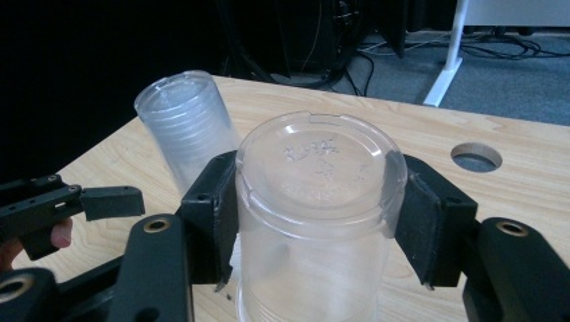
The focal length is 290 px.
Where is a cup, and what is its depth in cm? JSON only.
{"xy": [321, 164], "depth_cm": 8.9}
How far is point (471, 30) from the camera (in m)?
1.723
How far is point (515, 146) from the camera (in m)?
0.327
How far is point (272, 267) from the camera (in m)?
0.086
